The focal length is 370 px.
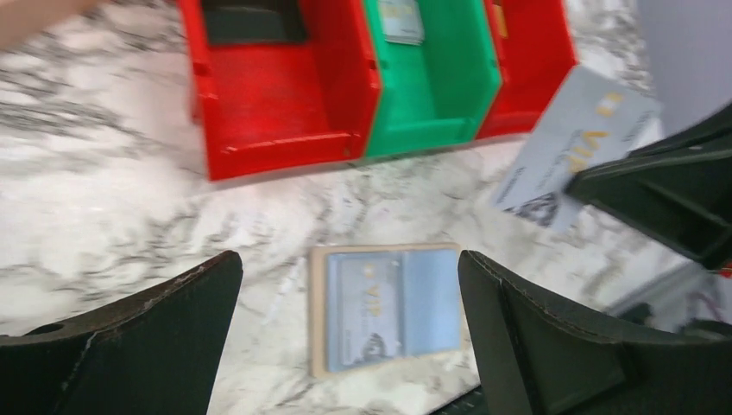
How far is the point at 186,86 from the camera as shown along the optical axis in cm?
27.5

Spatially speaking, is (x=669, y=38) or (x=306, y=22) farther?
(x=669, y=38)

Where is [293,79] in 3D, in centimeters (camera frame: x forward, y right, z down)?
(31.3, -6.4, -11.1)

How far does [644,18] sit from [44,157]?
81.9cm

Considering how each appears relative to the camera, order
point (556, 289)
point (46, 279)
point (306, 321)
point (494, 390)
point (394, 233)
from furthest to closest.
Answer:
1. point (556, 289)
2. point (394, 233)
3. point (306, 321)
4. point (46, 279)
5. point (494, 390)

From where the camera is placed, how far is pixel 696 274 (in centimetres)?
59.9

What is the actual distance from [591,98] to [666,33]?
1.953 feet

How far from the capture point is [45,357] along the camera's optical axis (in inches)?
2.25

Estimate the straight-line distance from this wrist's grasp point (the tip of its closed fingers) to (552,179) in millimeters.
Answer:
131

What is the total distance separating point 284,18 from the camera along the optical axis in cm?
31.1

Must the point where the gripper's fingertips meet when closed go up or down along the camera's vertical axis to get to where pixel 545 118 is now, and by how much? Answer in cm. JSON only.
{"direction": "up", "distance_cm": 6.8}

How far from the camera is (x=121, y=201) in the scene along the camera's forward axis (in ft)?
0.815

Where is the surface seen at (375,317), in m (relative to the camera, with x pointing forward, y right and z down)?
(0.323, 0.005, 0.091)

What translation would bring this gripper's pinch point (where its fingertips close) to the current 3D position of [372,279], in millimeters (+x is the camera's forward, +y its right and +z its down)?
(176, 9, 40)

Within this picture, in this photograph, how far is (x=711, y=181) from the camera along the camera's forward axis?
0.638 feet

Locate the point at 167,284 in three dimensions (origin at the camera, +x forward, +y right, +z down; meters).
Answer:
(0.104, -0.057, 0.020)

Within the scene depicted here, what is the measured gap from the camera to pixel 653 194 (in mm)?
201

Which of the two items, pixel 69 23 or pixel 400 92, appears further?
pixel 400 92

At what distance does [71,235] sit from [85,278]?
0.029m

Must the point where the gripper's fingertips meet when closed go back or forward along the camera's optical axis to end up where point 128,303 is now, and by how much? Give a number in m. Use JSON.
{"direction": "back", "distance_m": 0.059}

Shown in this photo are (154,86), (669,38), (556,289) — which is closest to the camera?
(154,86)

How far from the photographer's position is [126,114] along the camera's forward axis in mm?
254

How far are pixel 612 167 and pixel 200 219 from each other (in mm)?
265

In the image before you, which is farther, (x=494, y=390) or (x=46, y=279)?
(x=46, y=279)

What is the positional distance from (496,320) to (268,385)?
0.231 meters

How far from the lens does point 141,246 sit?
252mm

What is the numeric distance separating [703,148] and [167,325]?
252 mm
